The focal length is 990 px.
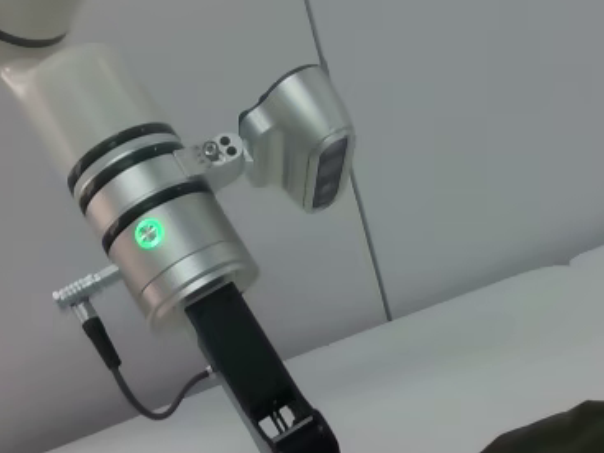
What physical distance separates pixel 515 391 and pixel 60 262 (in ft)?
1.215

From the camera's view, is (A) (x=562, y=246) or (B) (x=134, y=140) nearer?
(B) (x=134, y=140)

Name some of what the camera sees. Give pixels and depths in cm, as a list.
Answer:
- grey panelled wall (543, 17): 87.9 cm

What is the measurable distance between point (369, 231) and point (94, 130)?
0.423 metres

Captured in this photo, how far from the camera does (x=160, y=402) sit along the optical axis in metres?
0.833

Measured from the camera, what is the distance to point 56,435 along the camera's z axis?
32.22 inches

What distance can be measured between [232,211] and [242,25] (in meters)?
0.152

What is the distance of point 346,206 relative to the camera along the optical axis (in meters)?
0.859

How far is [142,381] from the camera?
83.2cm

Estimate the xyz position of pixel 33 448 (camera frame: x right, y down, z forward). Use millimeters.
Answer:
(-215, 178, 814)

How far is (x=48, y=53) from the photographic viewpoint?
50.3 cm

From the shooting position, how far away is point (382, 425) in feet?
2.142

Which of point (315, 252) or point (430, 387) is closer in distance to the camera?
point (430, 387)

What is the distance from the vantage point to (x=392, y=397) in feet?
2.280

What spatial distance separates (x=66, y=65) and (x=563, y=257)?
58.0cm

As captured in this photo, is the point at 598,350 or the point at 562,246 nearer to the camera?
the point at 598,350

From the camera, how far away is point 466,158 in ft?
2.899

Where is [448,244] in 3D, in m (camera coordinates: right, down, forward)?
(0.132, 0.016, 0.895)
